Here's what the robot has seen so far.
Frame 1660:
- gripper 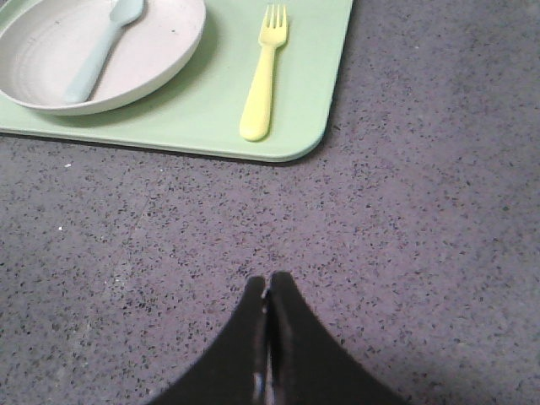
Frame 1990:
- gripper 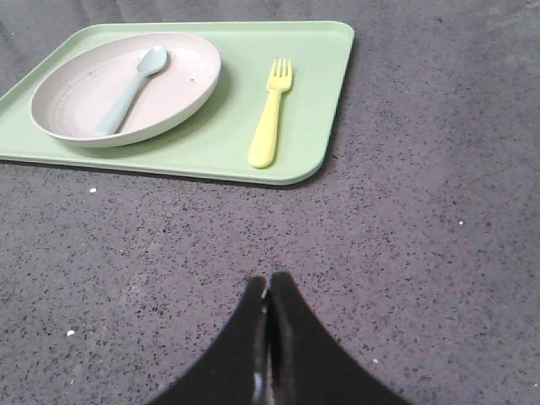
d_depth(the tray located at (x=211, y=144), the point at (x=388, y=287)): 11.8cm
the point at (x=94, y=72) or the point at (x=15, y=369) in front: the point at (x=15, y=369)
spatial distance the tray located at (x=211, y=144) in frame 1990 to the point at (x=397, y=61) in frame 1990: 21.9cm
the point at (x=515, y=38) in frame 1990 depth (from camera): 44.1cm
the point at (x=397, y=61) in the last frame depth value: 44.0cm
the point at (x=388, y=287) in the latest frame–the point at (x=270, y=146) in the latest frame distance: 15.7cm
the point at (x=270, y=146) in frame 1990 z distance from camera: 35.9cm
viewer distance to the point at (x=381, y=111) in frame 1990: 38.5cm
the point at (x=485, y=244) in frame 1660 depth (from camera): 24.8cm
